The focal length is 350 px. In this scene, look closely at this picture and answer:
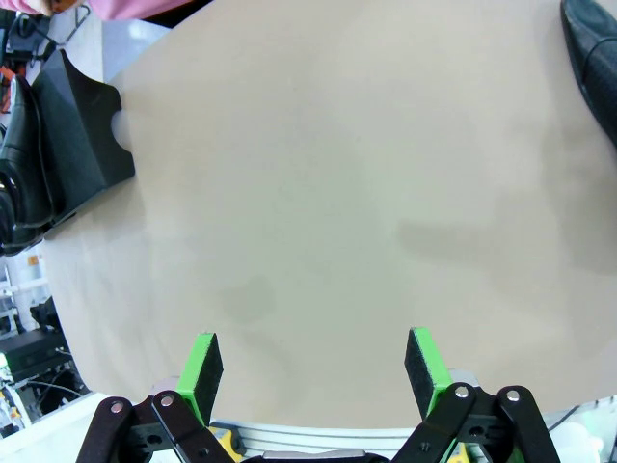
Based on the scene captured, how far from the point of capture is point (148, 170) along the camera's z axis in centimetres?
47.9

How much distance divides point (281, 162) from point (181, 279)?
231 mm

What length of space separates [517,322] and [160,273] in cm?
48.0

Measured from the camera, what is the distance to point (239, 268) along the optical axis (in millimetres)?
433

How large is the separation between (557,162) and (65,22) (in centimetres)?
339.5

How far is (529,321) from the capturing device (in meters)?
0.296

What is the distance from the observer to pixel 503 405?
0.267ft

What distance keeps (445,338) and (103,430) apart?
33.4 centimetres

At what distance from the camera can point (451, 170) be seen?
0.310 meters

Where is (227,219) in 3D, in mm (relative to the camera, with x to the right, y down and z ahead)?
(-101, -24, 429)

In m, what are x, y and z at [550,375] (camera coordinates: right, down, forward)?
(0.260, 0.147, 0.290)

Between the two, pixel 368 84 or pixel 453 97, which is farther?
pixel 368 84

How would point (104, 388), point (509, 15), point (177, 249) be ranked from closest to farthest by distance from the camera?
point (509, 15) < point (177, 249) < point (104, 388)

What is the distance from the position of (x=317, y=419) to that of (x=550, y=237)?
1.168 ft

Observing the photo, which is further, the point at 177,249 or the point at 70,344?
the point at 70,344

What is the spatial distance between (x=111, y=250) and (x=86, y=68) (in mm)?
2200

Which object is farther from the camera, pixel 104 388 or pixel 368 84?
pixel 104 388

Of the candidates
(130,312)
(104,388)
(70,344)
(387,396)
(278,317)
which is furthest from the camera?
(70,344)

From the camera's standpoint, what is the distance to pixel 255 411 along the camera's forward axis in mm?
466

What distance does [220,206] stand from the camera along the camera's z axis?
1.414ft

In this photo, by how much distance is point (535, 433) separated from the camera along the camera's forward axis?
6.7cm

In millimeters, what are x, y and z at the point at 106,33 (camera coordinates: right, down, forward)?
(-1355, -1376, 1783)

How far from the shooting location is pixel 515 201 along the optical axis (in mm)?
289
